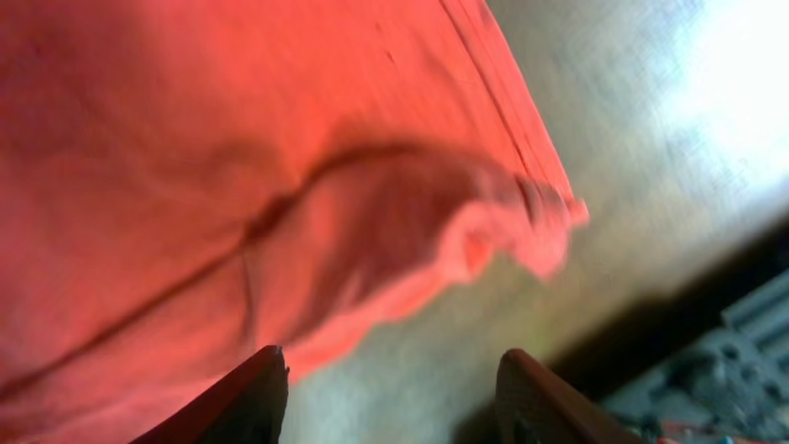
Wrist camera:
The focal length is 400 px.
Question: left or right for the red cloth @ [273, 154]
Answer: left

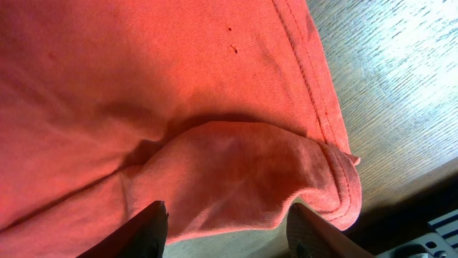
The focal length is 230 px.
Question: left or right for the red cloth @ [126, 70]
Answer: left

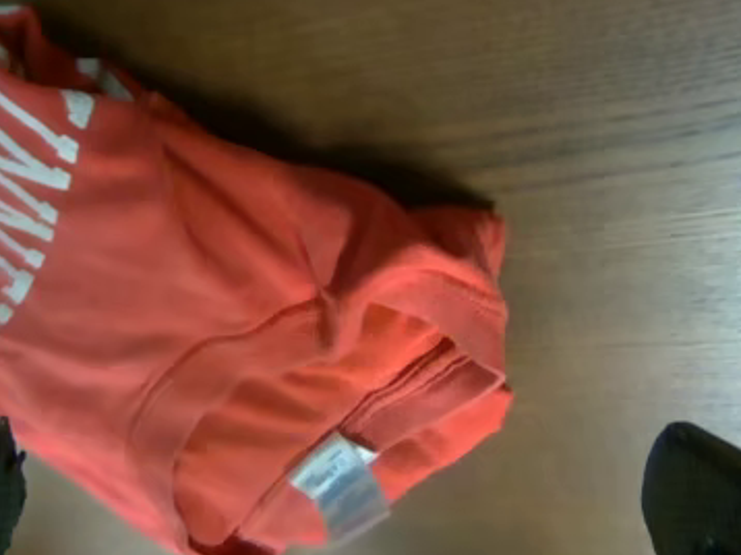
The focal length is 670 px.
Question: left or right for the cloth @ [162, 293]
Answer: left

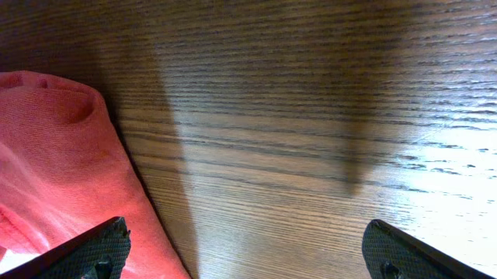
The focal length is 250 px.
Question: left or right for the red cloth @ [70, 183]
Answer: left

